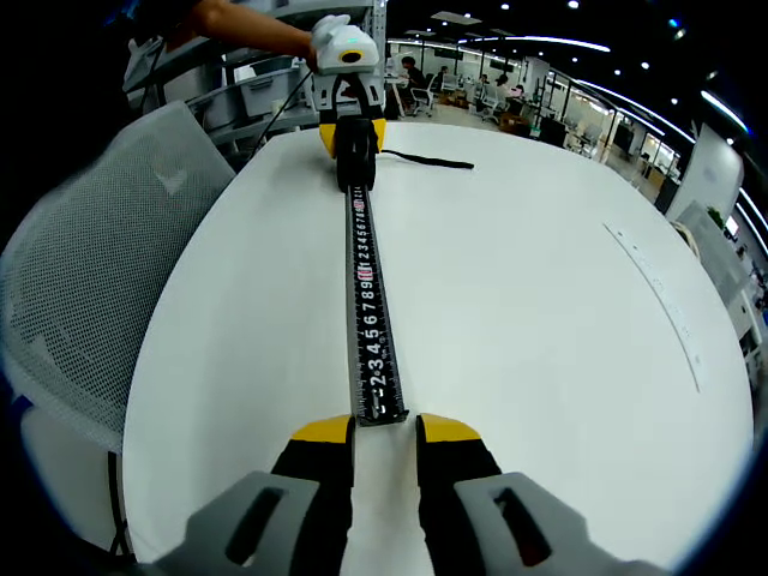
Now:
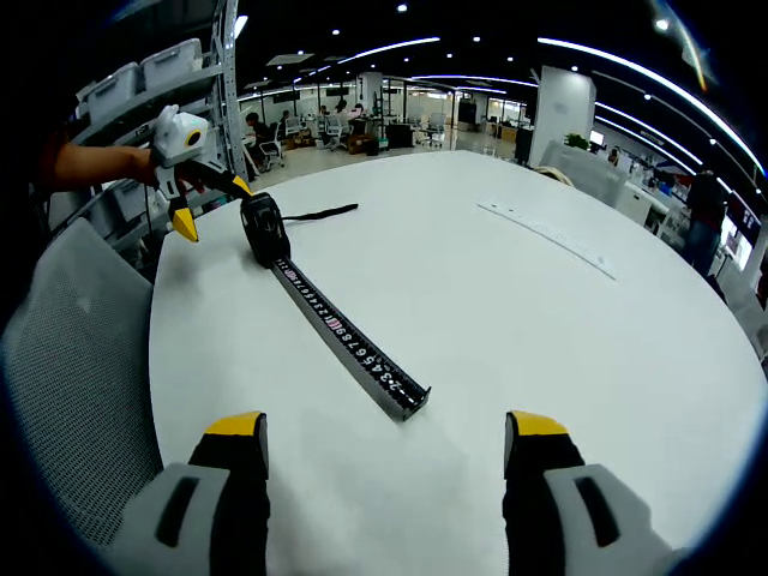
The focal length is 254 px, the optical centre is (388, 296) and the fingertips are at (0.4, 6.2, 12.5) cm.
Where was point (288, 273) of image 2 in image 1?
[357, 202]
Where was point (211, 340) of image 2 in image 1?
[250, 242]
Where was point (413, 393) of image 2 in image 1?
[390, 403]
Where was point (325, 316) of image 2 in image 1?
[363, 261]
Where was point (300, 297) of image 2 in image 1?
[351, 231]
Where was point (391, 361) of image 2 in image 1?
[393, 349]
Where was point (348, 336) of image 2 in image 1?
[370, 294]
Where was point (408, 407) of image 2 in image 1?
[375, 415]
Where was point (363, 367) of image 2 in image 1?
[358, 339]
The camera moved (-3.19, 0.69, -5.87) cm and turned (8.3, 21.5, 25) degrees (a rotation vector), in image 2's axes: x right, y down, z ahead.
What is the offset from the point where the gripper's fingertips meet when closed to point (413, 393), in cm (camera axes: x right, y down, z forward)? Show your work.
Same point in image 1: (390, 403)
Lens distortion: small
Without the rotation = (390, 403) rotated by (-8.3, -21.5, -25) degrees = (351, 463)
Disparity in y = 463 − 393 = 70 px
Pixels from centre = 463 − 296 = 167 px
Depth = (focal length × move down − pixels from centre × move ahead) / disparity = (254 × 0.69 − 167 × (-5.87)) / 70 = (175.26 − (-980.29)) / 70 = 1155.55 / 70 = 16.5 cm
Right of the camera ≈ 1.7 cm
Down from the camera ≈ 6.7 cm
Offset = (right, down, depth) − fingertips = (1.7, 6.7, 16.5) − (0.4, 6.2, 12.5) = (1.3, 0.5, 4.0) cm
Between the fingers? no
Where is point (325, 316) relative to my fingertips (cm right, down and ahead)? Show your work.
Same point in image 1: (363, 261)
Lens distortion: small
Without the rotation = (363, 261) rotated by (-8.3, -21.5, -25) degrees = (255, 333)
Disparity in x = 255 − 325 = -70 px
Pixels from centre = 255 − 388 = -133 px
Depth = (focal length × move right − pixels from centre × move ahead) / disparity = (254 × (-3.19) − (-133) × (-5.87)) / (-70) = (-810.26 − 780.71) / (-70) = -1590.97 / (-70) = 22.7 cm
Right of the camera = (x − centre x) × depth / focal length = (325 − 388) × 22.7 / 254 = -5.6 cm
Down from the camera = (y − centre y) × depth / focal length = (316 − 296) × 22.7 / 254 = 1.8 cm
Offset = (right, down, depth) − fingertips = (-5.6, 1.8, 22.7) − (0.4, 6.2, 12.5) = (-6.0, -4.4, 10.2) cm
Between the fingers? no
